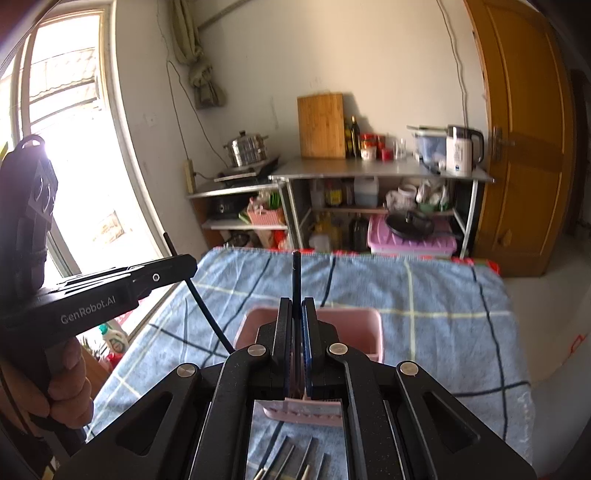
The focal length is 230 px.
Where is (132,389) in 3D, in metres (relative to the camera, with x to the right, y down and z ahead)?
(-0.311, 0.272, 0.286)

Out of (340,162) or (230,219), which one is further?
(230,219)

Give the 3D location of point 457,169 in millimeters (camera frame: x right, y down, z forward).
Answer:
(773, -373, 828)

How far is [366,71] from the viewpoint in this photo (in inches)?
40.97

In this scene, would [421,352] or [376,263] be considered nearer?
[421,352]

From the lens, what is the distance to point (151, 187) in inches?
45.41

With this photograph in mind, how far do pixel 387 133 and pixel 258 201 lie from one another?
0.936m

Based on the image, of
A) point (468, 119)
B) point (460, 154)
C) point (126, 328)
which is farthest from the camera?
point (126, 328)

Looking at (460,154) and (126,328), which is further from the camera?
(126,328)

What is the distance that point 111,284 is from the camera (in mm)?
83

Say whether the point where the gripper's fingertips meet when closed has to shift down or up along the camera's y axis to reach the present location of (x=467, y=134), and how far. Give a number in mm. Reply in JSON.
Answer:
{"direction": "up", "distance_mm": 558}

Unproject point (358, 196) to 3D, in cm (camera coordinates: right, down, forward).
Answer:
(41.6, -33.2, 141.1)

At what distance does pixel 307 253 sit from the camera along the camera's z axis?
0.558 m

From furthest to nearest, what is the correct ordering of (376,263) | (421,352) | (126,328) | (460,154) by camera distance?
(126,328), (460,154), (376,263), (421,352)

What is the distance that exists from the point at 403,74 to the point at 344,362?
1565mm

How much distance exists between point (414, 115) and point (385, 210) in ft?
2.193

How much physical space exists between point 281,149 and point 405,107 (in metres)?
0.914

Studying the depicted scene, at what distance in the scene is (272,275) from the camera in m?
0.516

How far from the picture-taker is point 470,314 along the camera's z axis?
30.8 cm

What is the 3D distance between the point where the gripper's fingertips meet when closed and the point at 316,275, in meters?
0.363

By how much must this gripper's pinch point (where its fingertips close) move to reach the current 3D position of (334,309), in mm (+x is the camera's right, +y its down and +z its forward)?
(42, 30, 107)

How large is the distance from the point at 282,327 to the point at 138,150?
1431 mm

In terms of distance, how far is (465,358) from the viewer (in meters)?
0.246

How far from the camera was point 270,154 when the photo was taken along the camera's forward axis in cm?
157.9

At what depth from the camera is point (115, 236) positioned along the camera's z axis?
3095 millimetres

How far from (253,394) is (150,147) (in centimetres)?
149.1

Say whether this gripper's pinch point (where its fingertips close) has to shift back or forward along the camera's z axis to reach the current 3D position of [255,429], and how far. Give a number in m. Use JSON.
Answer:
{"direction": "forward", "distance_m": 0.106}
